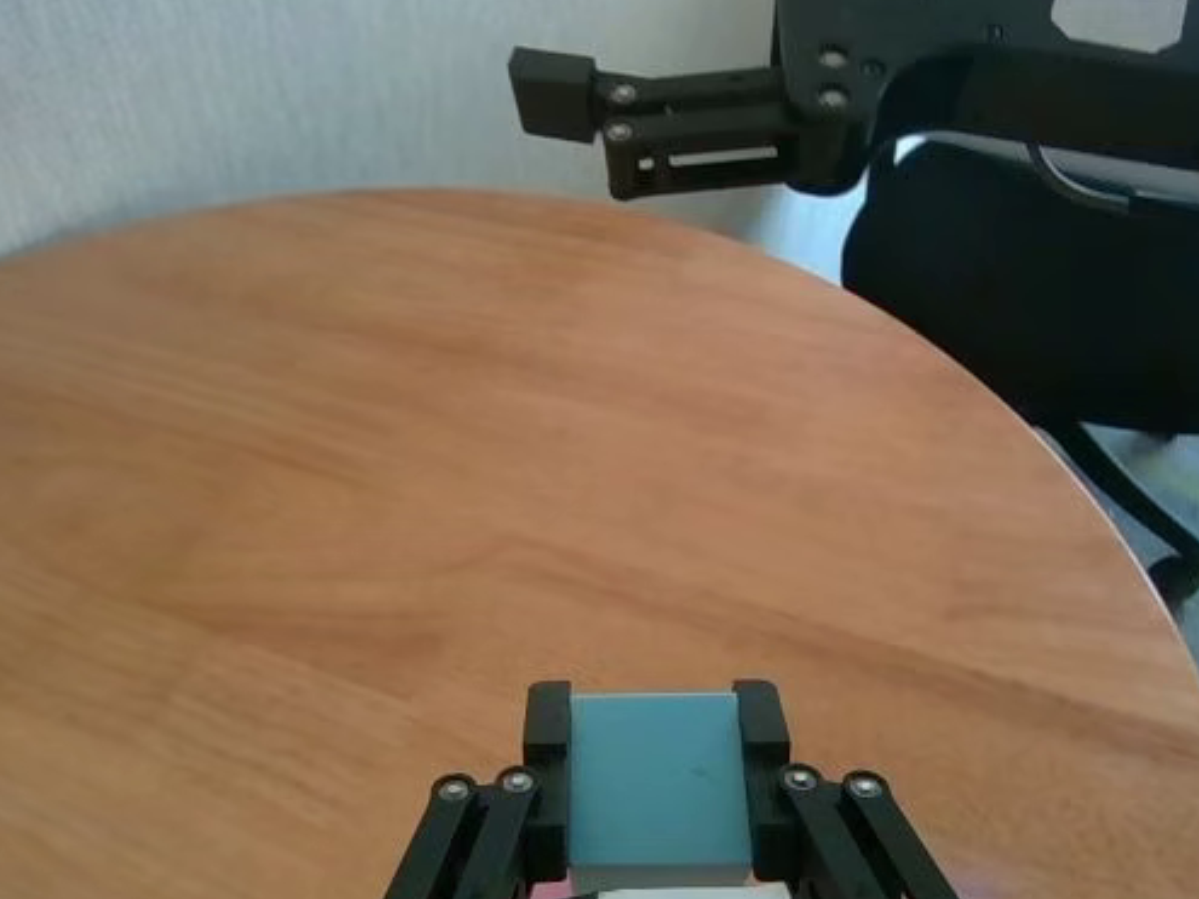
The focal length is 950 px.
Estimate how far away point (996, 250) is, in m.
1.084
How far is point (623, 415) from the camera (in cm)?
39.1
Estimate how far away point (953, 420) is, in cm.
38.9
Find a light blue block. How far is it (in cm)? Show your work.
Pixel: (657, 791)
Opposite edges: (570, 792), (742, 787)
Size in pixels = sqrt((742 - 570)^2 + (792 - 787)^2) = 172 px
True size ≈ 2.8 cm
Depth = focal length * true size / size in pixels = 950 * 2.8 / 172 = 15.5 cm
